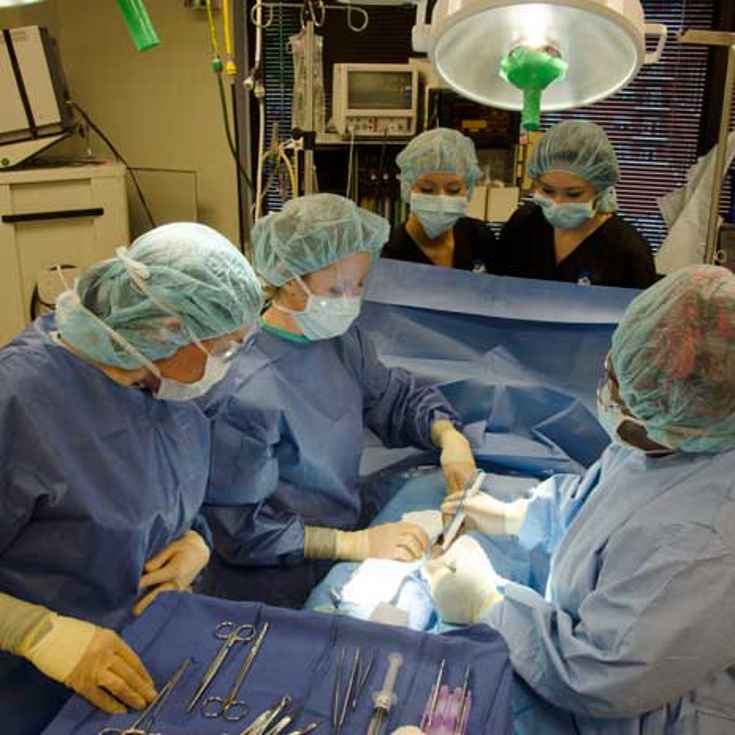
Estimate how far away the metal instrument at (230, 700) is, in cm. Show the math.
Opposite edges: (268, 623), (203, 711)
Actual size ≈ 13.9 cm
Apparent size = sqrt((268 - 203)^2 + (711 - 623)^2) = 109 px
Focal length ≈ 780 px
Depth = focal length * actual size / apparent size = 780 * 13.9 / 109 = 99.5 cm
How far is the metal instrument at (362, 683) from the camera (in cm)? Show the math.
Opposite edges: (363, 658), (352, 710)
Actual size ≈ 7.0 cm
Apparent size = sqrt((363 - 352)^2 + (710 - 658)^2) = 53 px
Depth = focal length * actual size / apparent size = 780 * 7.0 / 53 = 103.0 cm
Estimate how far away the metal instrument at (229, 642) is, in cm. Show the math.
Opposite edges: (254, 626), (186, 709)
Actual size ≈ 15.1 cm
Apparent size = sqrt((254 - 186)^2 + (709 - 626)^2) = 107 px
Depth = focal length * actual size / apparent size = 780 * 15.1 / 107 = 110.1 cm
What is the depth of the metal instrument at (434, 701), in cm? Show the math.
Opposite edges: (445, 660), (423, 730)
Actual size ≈ 9.4 cm
Apparent size = sqrt((445 - 423)^2 + (730 - 660)^2) = 73 px
Depth = focal length * actual size / apparent size = 780 * 9.4 / 73 = 100.4 cm
